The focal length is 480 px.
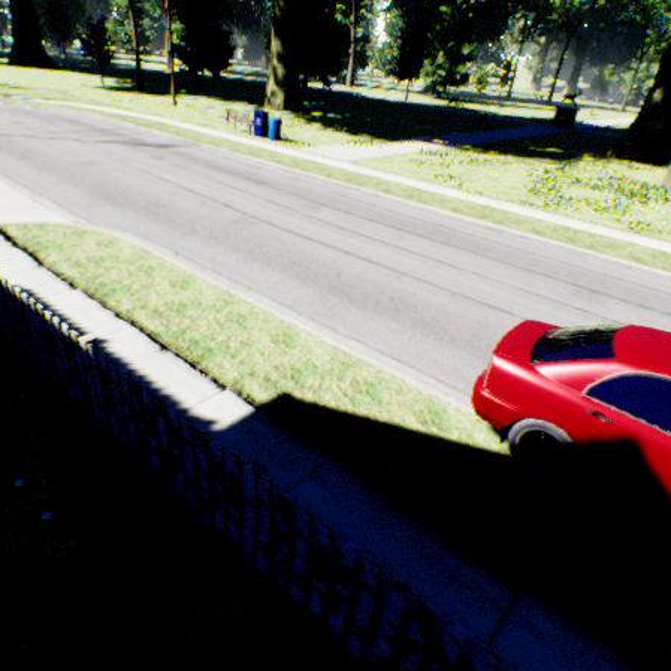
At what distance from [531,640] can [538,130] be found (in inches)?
1837

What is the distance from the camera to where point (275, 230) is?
1240cm

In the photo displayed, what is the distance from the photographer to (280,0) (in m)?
34.5

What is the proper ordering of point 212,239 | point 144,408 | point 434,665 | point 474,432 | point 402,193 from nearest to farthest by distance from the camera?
point 434,665
point 144,408
point 474,432
point 212,239
point 402,193

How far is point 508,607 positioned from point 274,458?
2.67 meters

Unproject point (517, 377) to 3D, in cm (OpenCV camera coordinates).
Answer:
(201, 47, 531)

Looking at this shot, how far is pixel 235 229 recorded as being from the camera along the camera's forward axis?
12.2m

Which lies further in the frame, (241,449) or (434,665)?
(241,449)

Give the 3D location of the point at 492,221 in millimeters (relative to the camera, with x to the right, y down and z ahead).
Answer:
(4783, -3455, 14717)

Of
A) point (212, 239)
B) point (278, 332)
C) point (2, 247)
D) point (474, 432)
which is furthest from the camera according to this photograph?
point (212, 239)

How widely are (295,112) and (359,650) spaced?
39.2 meters

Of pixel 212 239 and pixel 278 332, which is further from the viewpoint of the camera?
pixel 212 239

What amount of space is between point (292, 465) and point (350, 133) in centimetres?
2811

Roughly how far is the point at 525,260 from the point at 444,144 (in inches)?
786

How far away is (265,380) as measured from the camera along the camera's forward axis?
21.5 feet

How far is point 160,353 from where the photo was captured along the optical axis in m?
6.88

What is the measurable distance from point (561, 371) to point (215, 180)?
561 inches

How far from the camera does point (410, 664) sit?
308cm

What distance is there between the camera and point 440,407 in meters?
6.41

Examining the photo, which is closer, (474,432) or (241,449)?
(241,449)

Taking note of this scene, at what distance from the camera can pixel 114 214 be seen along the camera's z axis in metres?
12.3

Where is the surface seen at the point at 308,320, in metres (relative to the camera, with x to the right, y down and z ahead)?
(-0.48, -0.26, 8.40)

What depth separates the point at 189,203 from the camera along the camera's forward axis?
13.7 metres
